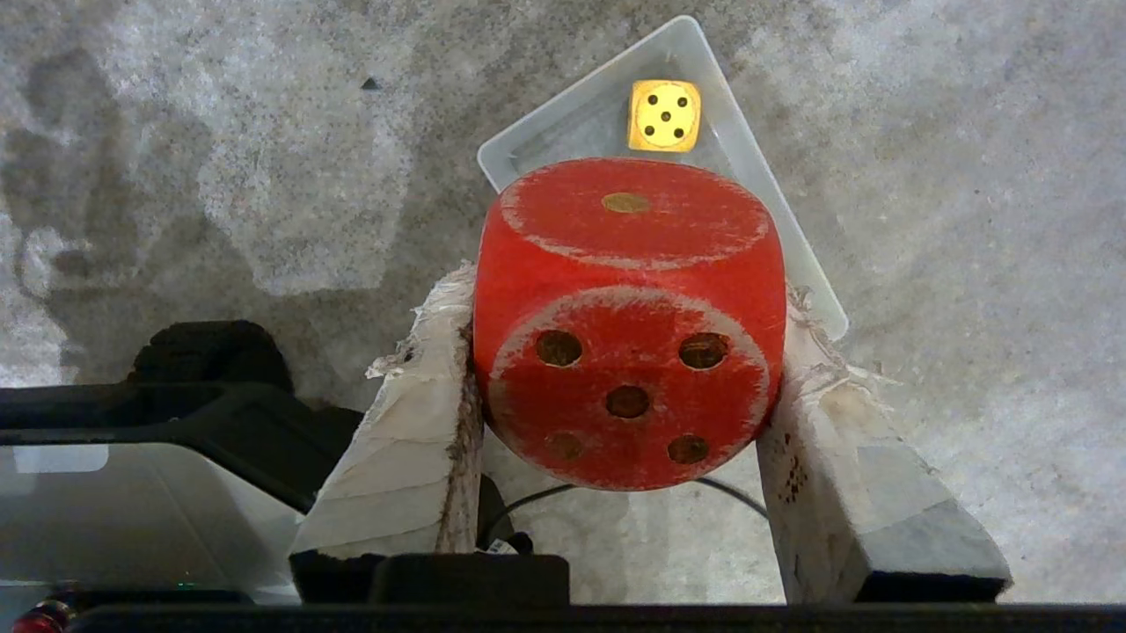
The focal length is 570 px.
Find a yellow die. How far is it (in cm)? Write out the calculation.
Position in the image: (666, 99)
Endpoints: (630, 113), (699, 117)
Span in pixels = √((699 − 630)² + (117 − 113)²) = 69 px
Real span ≈ 5.2 cm
Distance = focal length × real span / span in pixels = 570 × 5.2 / 69 = 43.0 cm
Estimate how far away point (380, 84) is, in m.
0.474
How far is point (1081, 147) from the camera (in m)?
0.469
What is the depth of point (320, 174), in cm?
49.8
